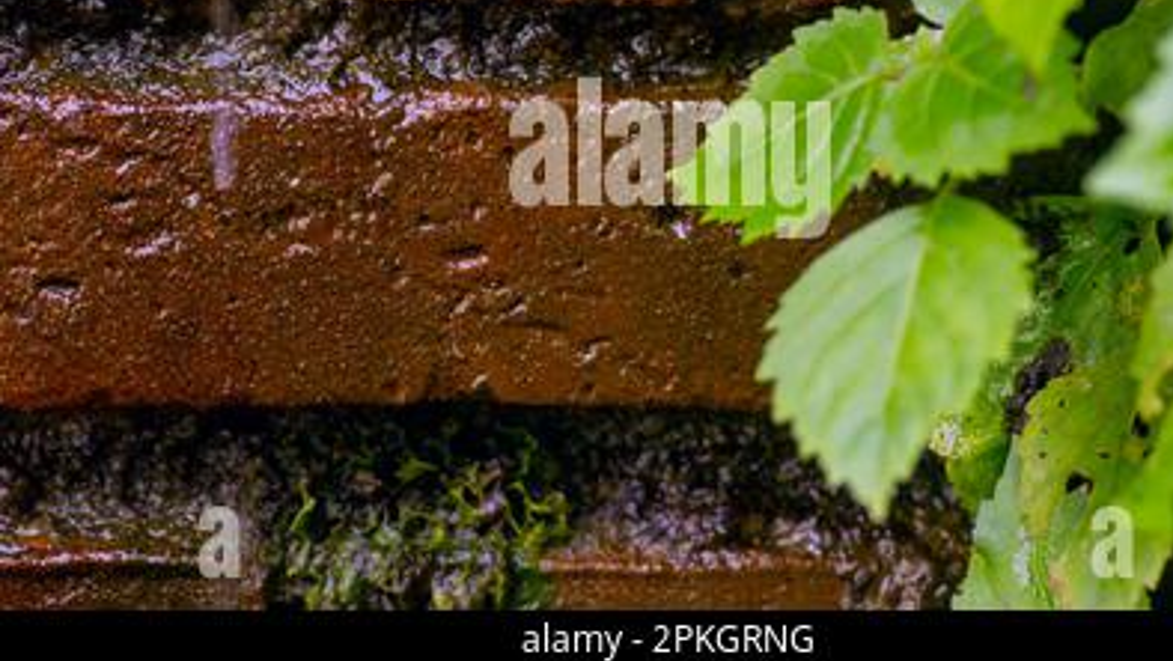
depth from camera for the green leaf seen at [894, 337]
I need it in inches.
Roughly 14.8 inches
